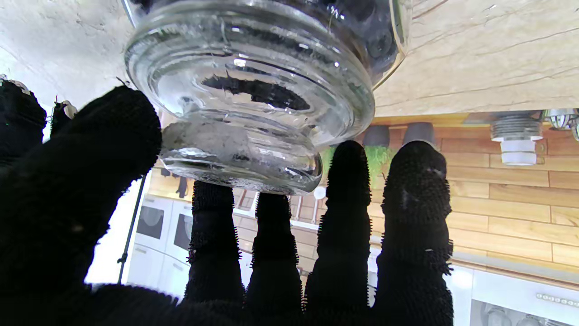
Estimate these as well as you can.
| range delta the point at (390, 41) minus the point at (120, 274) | -1.029 m. |
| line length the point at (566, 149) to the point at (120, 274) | 1.481 m. |
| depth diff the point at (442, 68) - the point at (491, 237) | -0.116 m. |
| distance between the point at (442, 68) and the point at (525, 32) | 0.072 m. |
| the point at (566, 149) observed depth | 0.372 m. |
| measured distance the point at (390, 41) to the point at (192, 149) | 0.080 m. |
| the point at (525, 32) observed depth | 0.208 m. |
